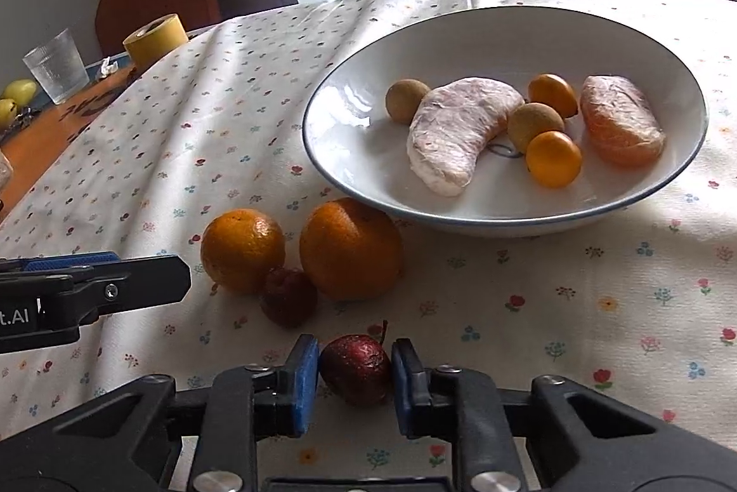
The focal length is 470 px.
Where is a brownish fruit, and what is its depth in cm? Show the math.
Position in the image: (289, 294)
Opposite edges: (281, 326), (295, 270)
Apparent size = √((295 - 281)² + (326 - 270)²) = 58 px
Real size ≈ 2.5 cm
Distance = focal length · real size / apparent size = 470 · 2.5 / 58 = 20.3 cm
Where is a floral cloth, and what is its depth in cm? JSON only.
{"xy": [705, 306], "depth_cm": 14.8}
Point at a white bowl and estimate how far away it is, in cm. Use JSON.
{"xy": [352, 142], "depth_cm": 25.1}
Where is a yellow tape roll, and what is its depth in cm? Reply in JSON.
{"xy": [155, 39], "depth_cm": 51.7}
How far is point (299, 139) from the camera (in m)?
0.291
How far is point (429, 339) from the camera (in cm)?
17.7
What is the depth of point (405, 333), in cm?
18.2
